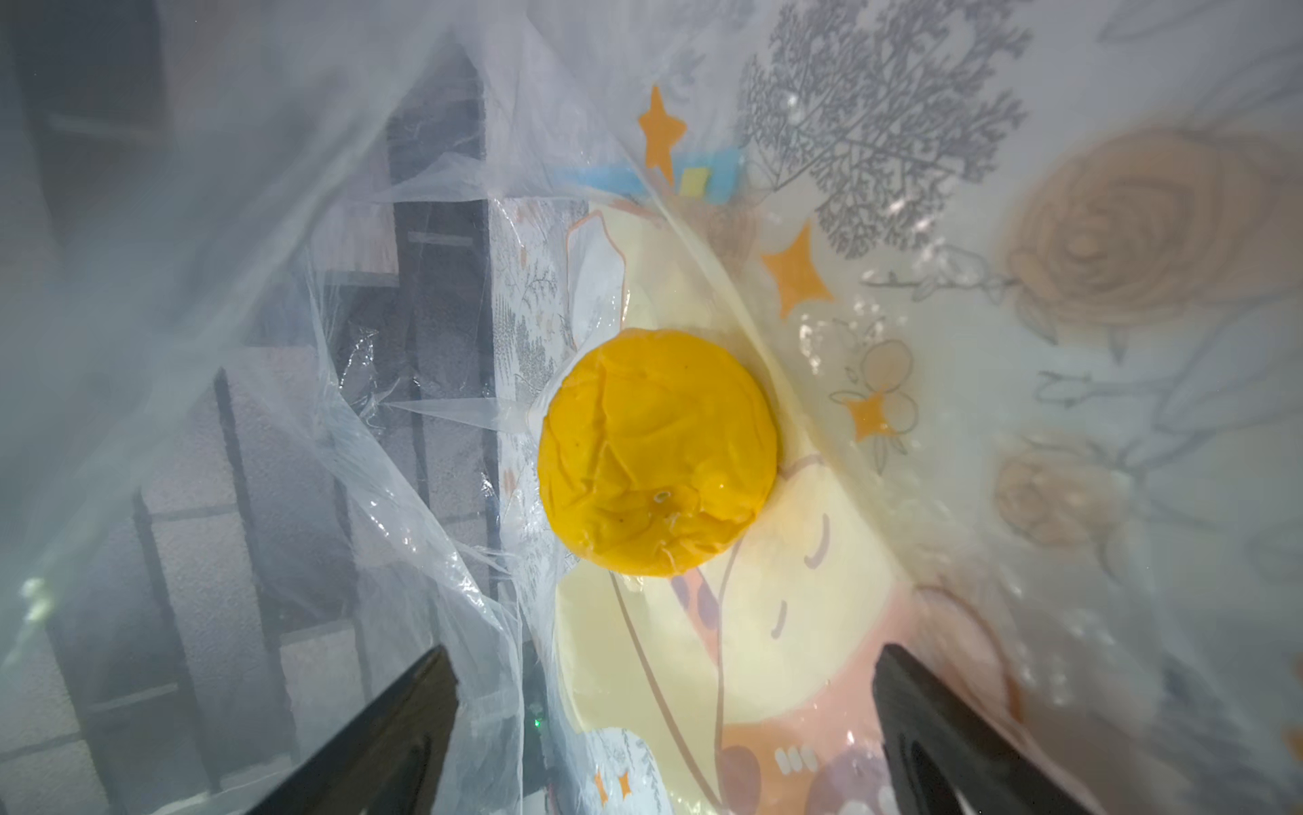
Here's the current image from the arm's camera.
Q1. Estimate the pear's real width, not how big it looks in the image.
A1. approximately 2.6 inches

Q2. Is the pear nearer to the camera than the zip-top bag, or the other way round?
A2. the pear

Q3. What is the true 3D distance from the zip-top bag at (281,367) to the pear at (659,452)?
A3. approximately 22.8 inches

